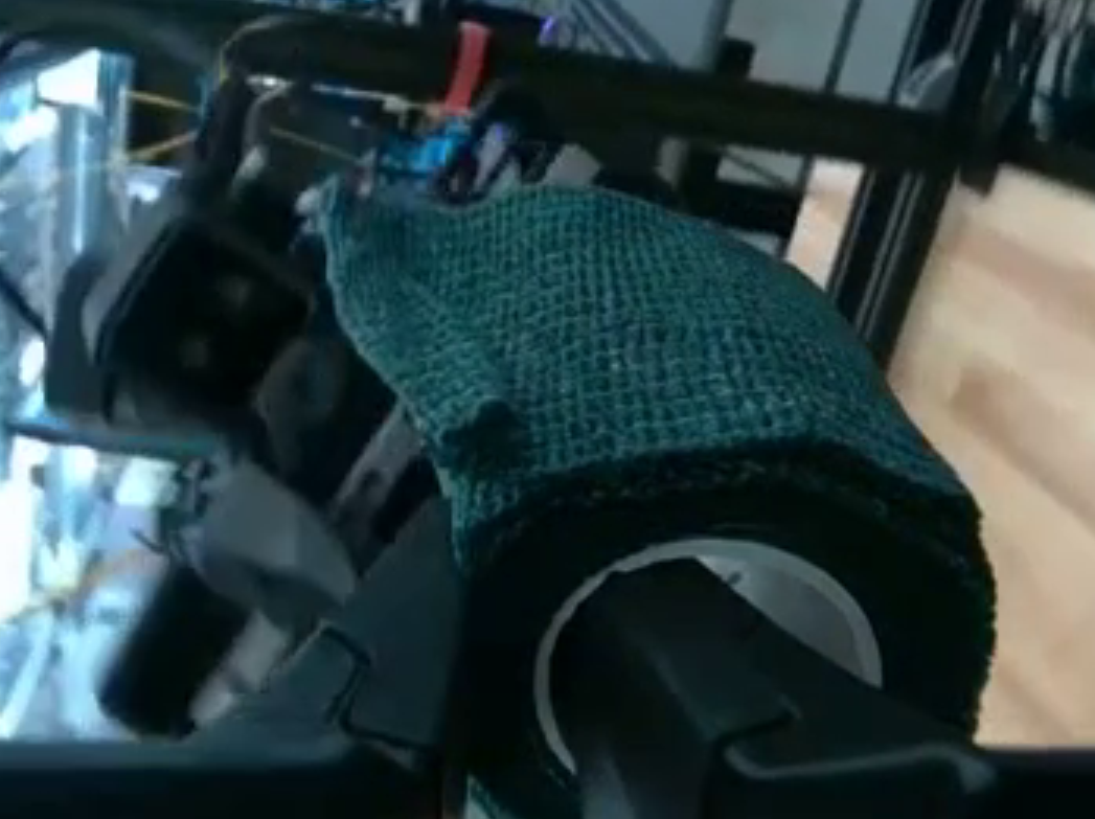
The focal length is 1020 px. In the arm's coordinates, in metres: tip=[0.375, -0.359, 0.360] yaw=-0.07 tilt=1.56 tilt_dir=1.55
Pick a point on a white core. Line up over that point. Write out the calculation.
White core: at (817, 613)
Going straight down, the gripper lands: right of the image
Gap right in the image: about 0.008 m (measured in the arm's xy plane; from this camera angle, the point appears left of the landing spot)
Gap up in the image: about -0.018 m
Image right, in the arm's axes = (cos(yaw), sin(yaw)) = (cos(-0.07), sin(-0.07)) = (0.998, -0.070)
Image up, in the arm's axes = (-sin(yaw), cos(yaw)) = (0.070, 0.998)
Move = gap right * image right + gap up * image up = 0.008 * (0.998, -0.070) + (-0.018) * (0.070, 0.998) = (0.007, -0.019) m
Target = tip + move = (0.375, -0.359) + (0.007, -0.019) = (0.382, -0.378) m
Distance to move = sqrt(0.007^2 + (-0.019)^2) = 0.02025 m
Lined up before the move (within 0.02 m)? 0.02025 >= 0.02, so no
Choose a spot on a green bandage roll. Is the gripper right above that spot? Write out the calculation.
Green bandage roll: at (676, 403)
Going straight down, the gripper lands: right of the image
Gap right in the image: about 0.025 m (measured in the arm's xy plane; from this camera angle, the point appears left of the landing spot)
Gap up in the image: about -0.015 m
Image right, in the arm's axes = (cos(yaw), sin(yaw)) = (cos(-0.07), sin(-0.07)) = (0.998, -0.070)
Image up, in the arm's axes = (-sin(yaw), cos(yaw)) = (0.070, 0.998)
Move = gap right * image right + gap up * image up = 0.025 * (0.998, -0.070) + (-0.015) * (0.070, 0.998) = (0.024, -0.017) m
Target = tip + move = (0.375, -0.359) + (0.024, -0.017) = (0.399, -0.376) m
Distance to move = sqrt(0.024^2 + (-0.017)^2) = 0.029 m
Lined up (within 0.02 m)? 0.029 >= 0.02, so no
